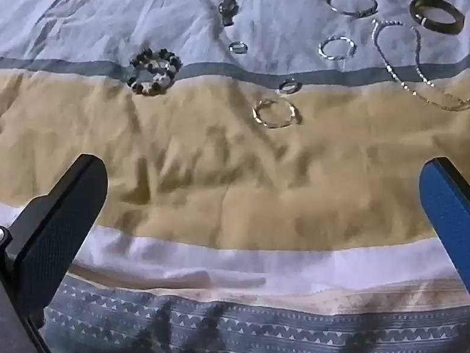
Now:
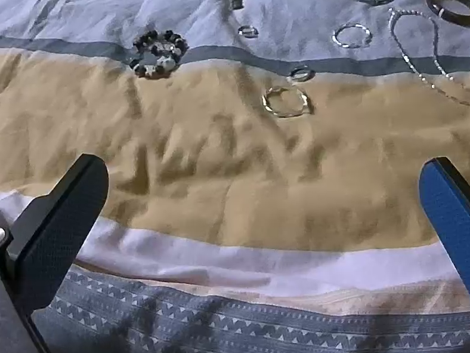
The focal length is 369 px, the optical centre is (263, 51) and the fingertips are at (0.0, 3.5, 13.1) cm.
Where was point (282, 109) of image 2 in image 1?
[271, 121]
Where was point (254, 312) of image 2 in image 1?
[254, 314]
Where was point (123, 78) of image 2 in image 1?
[122, 95]
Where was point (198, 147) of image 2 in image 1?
[195, 158]
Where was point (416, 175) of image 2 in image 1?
[410, 177]
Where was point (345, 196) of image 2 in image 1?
[332, 200]
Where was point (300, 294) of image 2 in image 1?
[294, 293]
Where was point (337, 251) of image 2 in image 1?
[327, 250]
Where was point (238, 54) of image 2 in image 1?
[230, 70]
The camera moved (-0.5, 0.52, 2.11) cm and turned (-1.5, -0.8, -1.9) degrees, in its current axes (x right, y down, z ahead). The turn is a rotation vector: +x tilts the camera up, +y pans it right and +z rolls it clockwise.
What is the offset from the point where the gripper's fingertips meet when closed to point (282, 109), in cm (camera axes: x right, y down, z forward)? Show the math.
In image 1: (271, 121)
Lens distortion: small
With the camera's turn undone = (271, 121) rotated by (1.5, 0.8, 1.9) degrees = (274, 111)
Disparity in x = 274 - 282 = -8 px, too small to triangulate
Estimated depth ≈ 30.2 cm
Right of the camera = (x - centre x) · depth / focal length = (282 - 263) · 30.2 / 369 = 1.6 cm
Down from the camera = (y - centre y) · depth / focal length = (109 - 51) · 30.2 / 369 = 4.7 cm
From the fingertips = (right, down, depth) - fingertips = (1.6, 4.7, 30.2) - (0.0, 3.5, 13.1) = (1.6, 1.2, 17.1) cm
Would closing now pinch that exact spot? no
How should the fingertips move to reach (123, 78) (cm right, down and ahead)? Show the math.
In image 1: (122, 95)
Lens distortion: small
With the camera's turn undone = (122, 95) rotated by (1.5, 0.8, 1.9) degrees = (127, 80)
Disparity in x = 127 - 123 = 4 px, too small to triangulate
Estimated depth ≈ 34.2 cm
Right of the camera ≈ -13.7 cm
Down from the camera ≈ 2.6 cm
From the fingertips = (right, down, depth) - fingertips = (-13.7, 2.6, 34.2) - (0.0, 3.5, 13.1) = (-13.7, -0.9, 21.1) cm
Would closing now pinch that exact spot? no
